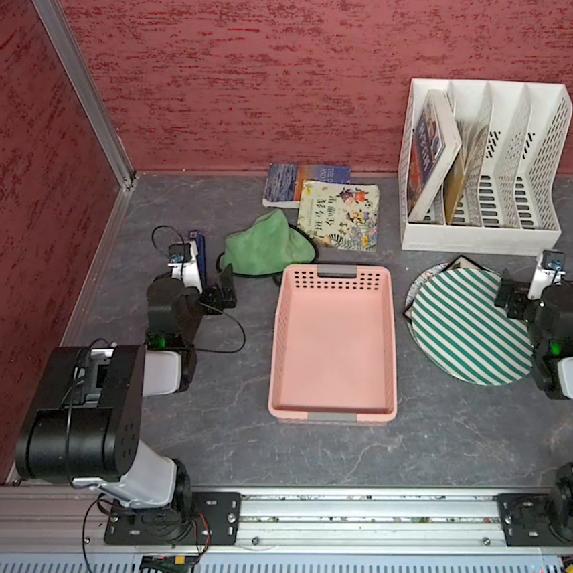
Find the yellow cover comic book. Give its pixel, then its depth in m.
(465, 170), 0.922 m
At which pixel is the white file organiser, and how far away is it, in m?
(482, 167), 1.052 m
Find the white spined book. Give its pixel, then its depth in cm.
(437, 144), 95.5 cm
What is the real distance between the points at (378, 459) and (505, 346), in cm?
31.3
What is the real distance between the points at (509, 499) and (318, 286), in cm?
49.3
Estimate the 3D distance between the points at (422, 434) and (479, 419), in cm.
10.8
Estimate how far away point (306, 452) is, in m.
0.82
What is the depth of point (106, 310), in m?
1.00
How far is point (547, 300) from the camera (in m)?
0.74
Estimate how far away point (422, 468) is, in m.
0.81
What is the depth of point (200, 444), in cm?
82.7
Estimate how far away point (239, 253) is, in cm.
104.4
